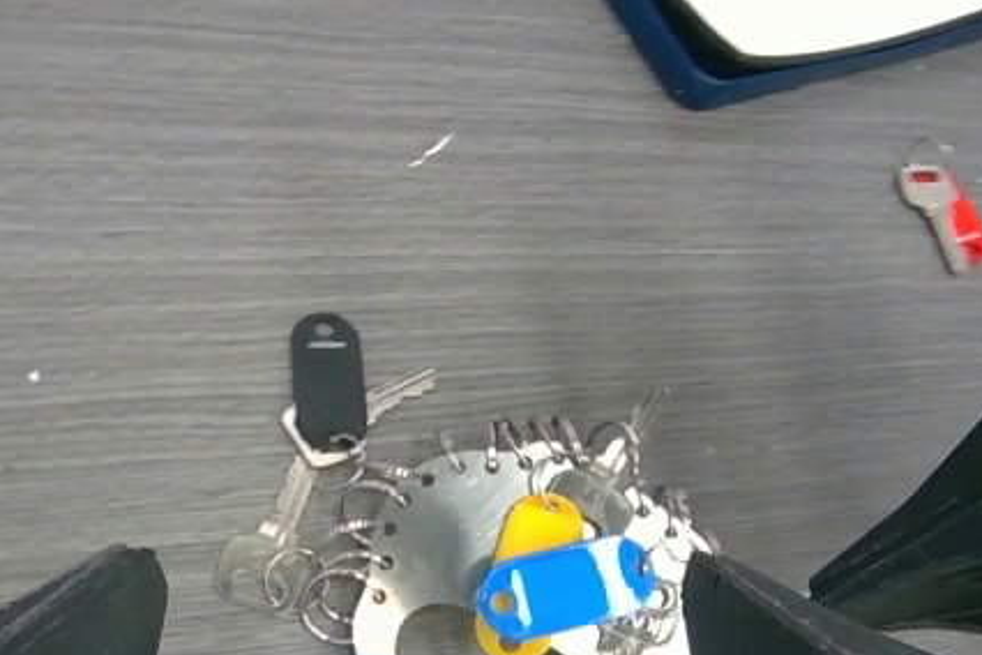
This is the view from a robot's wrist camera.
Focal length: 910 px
### What's the end-to-end length of the blue tag at [556, 591]?
4.8cm

### What's the actual width across the blue tag at [556, 591]?
2.1cm

### The yellow tag at [545, 522] is how far from the camera?
24.9cm

